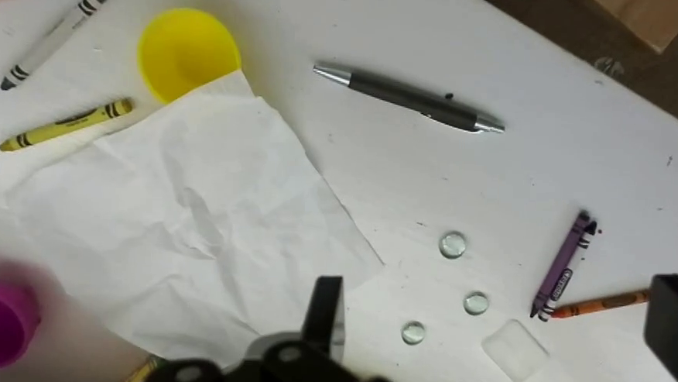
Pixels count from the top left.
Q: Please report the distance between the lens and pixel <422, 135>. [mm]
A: It's 398 millimeters away.
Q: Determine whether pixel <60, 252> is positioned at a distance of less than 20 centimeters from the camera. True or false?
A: False
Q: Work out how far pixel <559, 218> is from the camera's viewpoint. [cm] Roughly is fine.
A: Maybe 42 centimeters.
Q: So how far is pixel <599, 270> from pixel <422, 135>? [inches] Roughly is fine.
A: It comes to 7 inches.
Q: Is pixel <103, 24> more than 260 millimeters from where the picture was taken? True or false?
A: True
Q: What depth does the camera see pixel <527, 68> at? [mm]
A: Depth: 385 millimeters.
